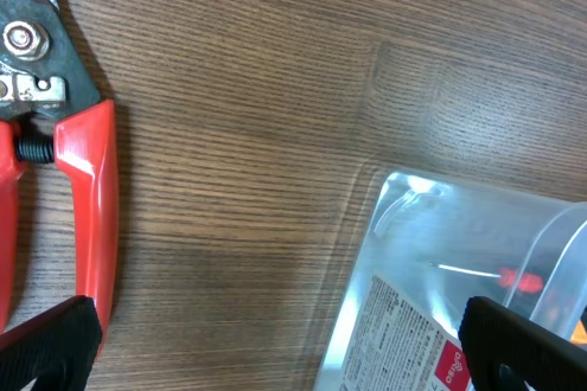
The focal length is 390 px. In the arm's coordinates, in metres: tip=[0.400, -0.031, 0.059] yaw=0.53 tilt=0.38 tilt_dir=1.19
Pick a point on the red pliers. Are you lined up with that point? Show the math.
Red pliers: pixel (27, 82)
Going straight down, the gripper lands at: (230, 221)
Gap right in the image: about -0.066 m
Gap up in the image: about 0.056 m
Image right, in the arm's axes = (cos(yaw), sin(yaw)) = (cos(0.53), sin(0.53)) = (0.863, 0.506)
Image up, in the arm's axes = (-sin(yaw), cos(yaw)) = (-0.506, 0.863)
Move = gap right * image right + gap up * image up = -0.066 * (0.863, 0.506) + 0.056 * (-0.506, 0.863) = (-0.085, 0.015) m
Goal = tip + move = (0.400, -0.031) + (-0.085, 0.015) = (0.315, -0.016) m
Length of the move = sqrt((-0.085)^2 + 0.015^2) = 0.086 m
Lined up (within 0.02 m)? 0.086 >= 0.02, so no
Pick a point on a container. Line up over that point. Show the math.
Container: pixel (454, 230)
Going straight down, the gripper lands at: (230, 221)
Gap right in the image: about 0.115 m
Gap up in the image: about -0.017 m
Image right, in the arm's axes = (cos(yaw), sin(yaw)) = (cos(0.53), sin(0.53)) = (0.863, 0.506)
Image up, in the arm's axes = (-sin(yaw), cos(yaw)) = (-0.506, 0.863)
Move = gap right * image right + gap up * image up = 0.115 * (0.863, 0.506) + (-0.017) * (-0.506, 0.863) = (0.108, 0.044) m
Goal = tip + move = (0.400, -0.031) + (0.108, 0.044) = (0.508, 0.013) m
Length of the move = sqrt(0.108^2 + 0.044^2) = 0.117 m
Lined up to begin with (within 0.02 m)? 0.117 >= 0.02, so no
